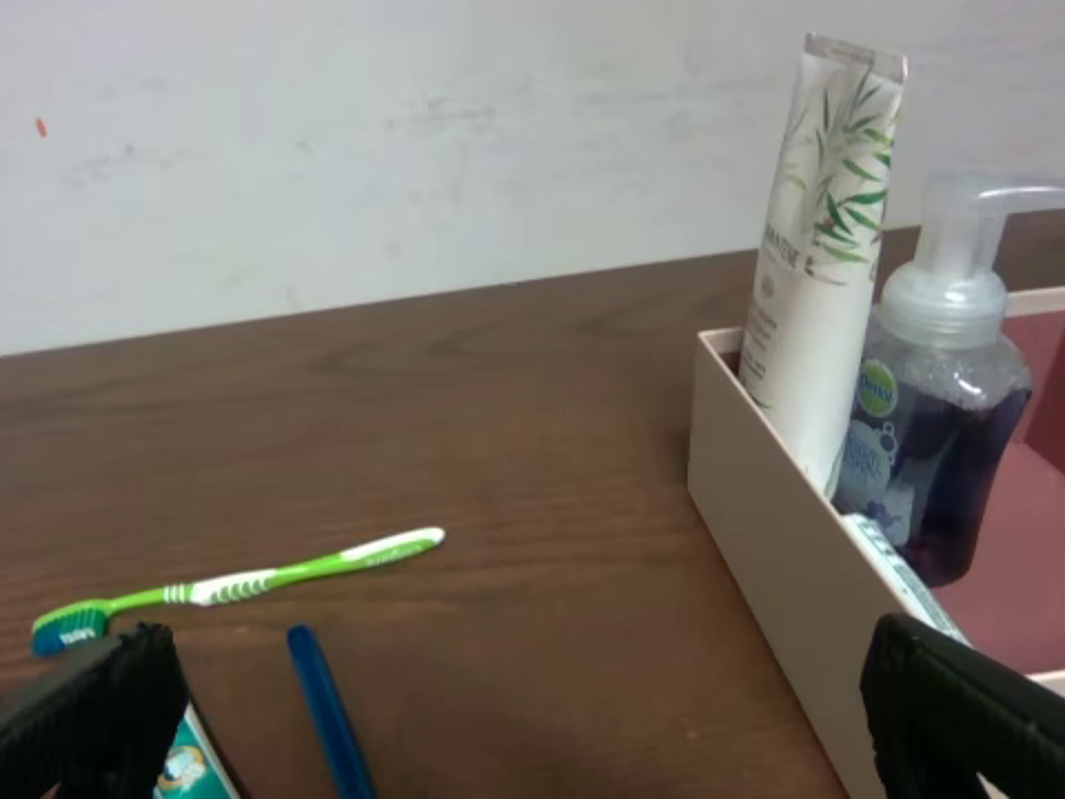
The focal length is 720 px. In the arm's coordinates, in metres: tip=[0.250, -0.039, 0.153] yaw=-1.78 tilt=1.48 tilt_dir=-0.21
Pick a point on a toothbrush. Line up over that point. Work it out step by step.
Toothbrush: at (78, 622)
Where the gripper would land: below the image
Offset right in the image ~ -0.196 m
Offset up in the image ~ 0.155 m
Image right, in the arm's axes = (cos(yaw), sin(yaw)) = (cos(-1.78), sin(-1.78)) = (-0.208, -0.978)
Image up, in the arm's axes = (-sin(yaw), cos(yaw)) = (0.978, -0.208)
Move = offset right * image right + offset up * image up = -0.196 * (-0.208, -0.978) + 0.155 * (0.978, -0.208) = (0.192, 0.159) m
New position = tip + move = (0.250, -0.039) + (0.192, 0.159) = (0.442, 0.120) m
Distance to move = sqrt(0.192**2 + 0.159**2) = 0.249 m
Lined up before the move (within 0.02 m)? 0.249 >= 0.02, so no
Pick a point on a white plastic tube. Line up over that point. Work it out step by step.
White plastic tube: at (806, 318)
Where the gripper would land: below the image
Offset right in the image ~ 0.109 m
Offset up in the image ~ 0.175 m
Image right, in the arm's axes = (cos(yaw), sin(yaw)) = (cos(-1.78), sin(-1.78)) = (-0.208, -0.978)
Image up, in the arm's axes = (-sin(yaw), cos(yaw)) = (0.978, -0.208)
Move = offset right * image right + offset up * image up = 0.109 * (-0.208, -0.978) + 0.175 * (0.978, -0.208) = (0.148, -0.143) m
New position = tip + move = (0.250, -0.039) + (0.148, -0.143) = (0.398, -0.182) m
Distance to move = sqrt(0.148**2 + (-0.143)**2) = 0.206 m
Lined up before the move (within 0.02 m)? 0.206 >= 0.02, so no
